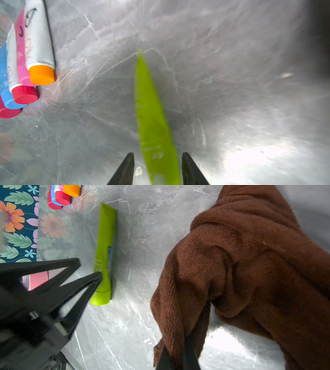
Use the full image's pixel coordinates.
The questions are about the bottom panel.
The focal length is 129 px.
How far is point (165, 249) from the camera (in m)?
0.163
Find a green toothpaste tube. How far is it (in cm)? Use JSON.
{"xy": [105, 246], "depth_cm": 20.4}
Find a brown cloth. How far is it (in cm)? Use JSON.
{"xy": [253, 270], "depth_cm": 9.5}
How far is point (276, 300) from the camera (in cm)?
9.3
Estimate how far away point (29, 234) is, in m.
0.557
